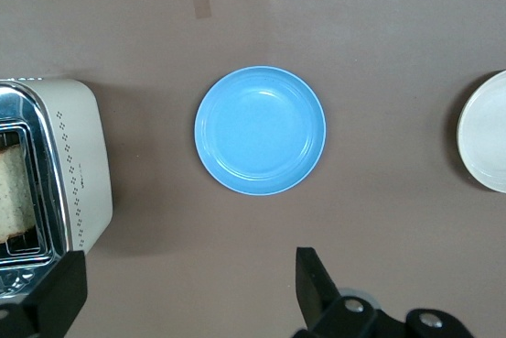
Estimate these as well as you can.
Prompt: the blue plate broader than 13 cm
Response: yes

